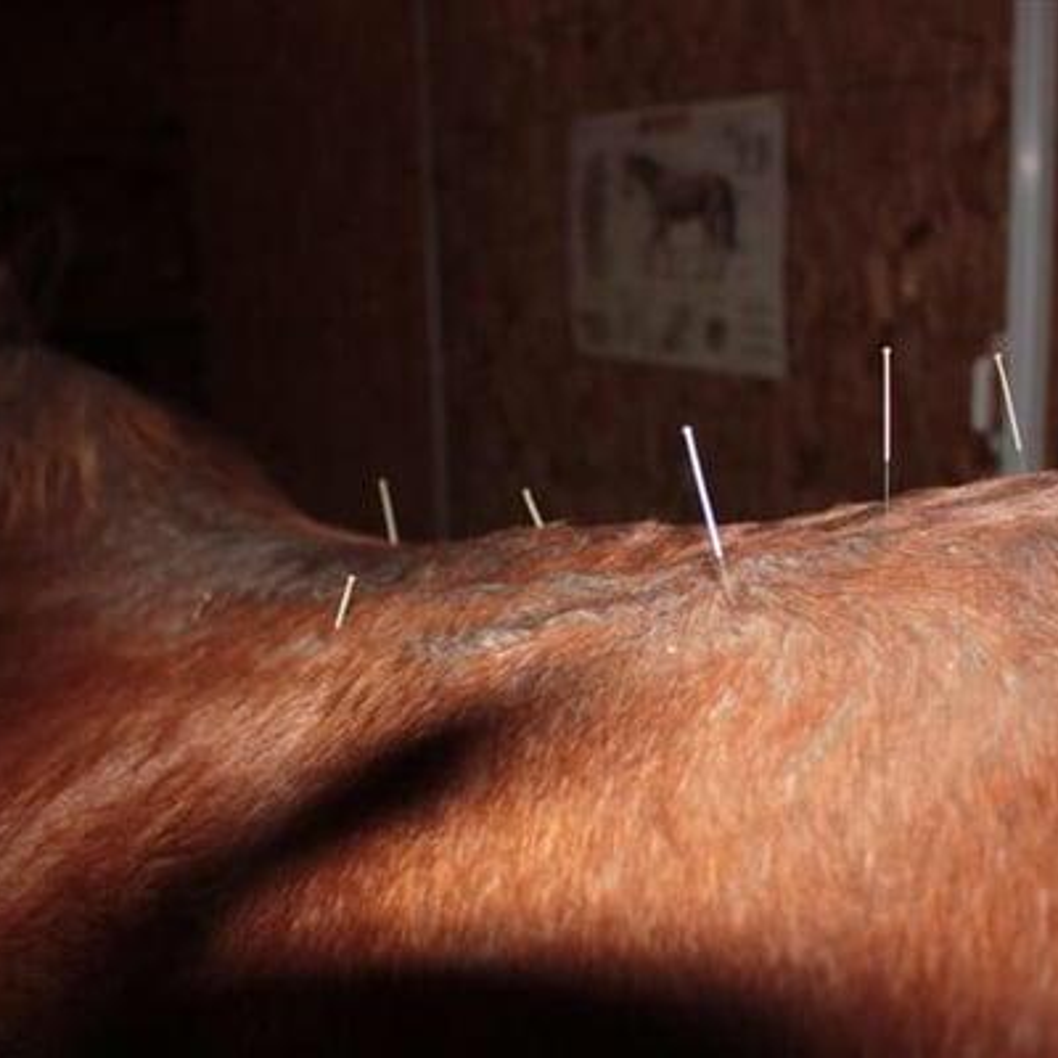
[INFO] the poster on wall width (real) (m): 0.5
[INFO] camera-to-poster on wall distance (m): 4.9
